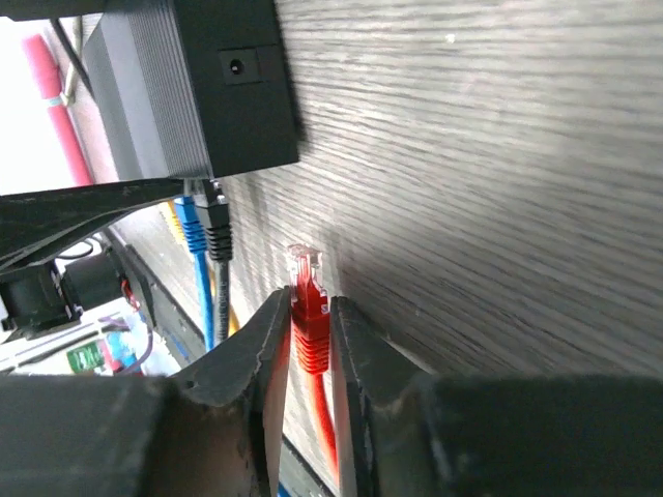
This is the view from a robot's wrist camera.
Between pixel (321, 405) and pixel (639, 341), the lens is nearest to pixel (639, 341).
The depth offset of pixel (379, 254) relative to pixel (538, 168) is 46 millimetres.
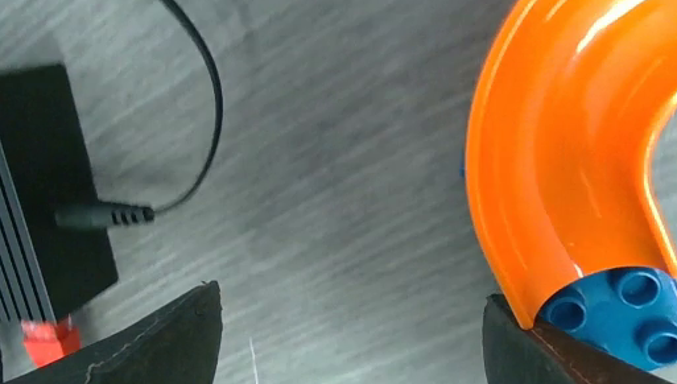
Between pixel (135, 380) and pixel (236, 331), the lens is nearest to pixel (135, 380).
